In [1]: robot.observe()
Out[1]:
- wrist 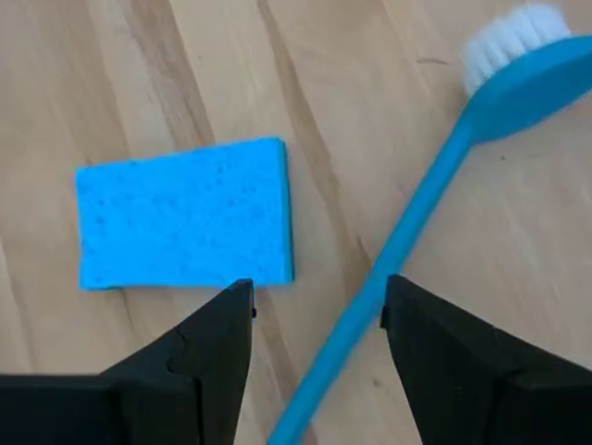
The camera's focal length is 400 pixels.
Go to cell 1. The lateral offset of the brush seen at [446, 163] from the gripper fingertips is 0.05m right.
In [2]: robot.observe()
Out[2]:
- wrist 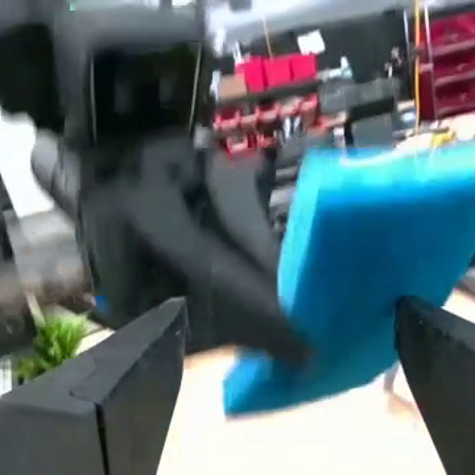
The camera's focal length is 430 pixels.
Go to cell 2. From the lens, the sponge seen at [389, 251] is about 0.09m away.
